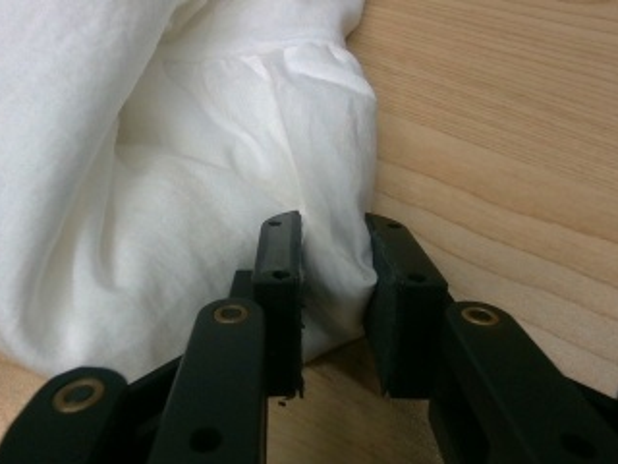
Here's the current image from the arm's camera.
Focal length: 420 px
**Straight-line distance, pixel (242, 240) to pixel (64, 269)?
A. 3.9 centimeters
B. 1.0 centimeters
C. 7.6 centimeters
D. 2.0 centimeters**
A. 3.9 centimeters

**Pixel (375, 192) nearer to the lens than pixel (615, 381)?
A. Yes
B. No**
B. No

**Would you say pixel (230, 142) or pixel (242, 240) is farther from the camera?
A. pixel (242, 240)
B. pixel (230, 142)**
B. pixel (230, 142)

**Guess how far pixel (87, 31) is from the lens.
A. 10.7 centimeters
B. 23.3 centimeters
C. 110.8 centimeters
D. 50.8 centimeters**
A. 10.7 centimeters

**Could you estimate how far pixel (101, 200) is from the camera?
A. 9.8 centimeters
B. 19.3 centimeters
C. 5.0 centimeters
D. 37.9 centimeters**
A. 9.8 centimeters

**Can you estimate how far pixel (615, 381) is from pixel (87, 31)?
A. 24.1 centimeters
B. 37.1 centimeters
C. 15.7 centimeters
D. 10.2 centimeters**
C. 15.7 centimeters

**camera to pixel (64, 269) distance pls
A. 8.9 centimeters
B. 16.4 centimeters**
A. 8.9 centimeters

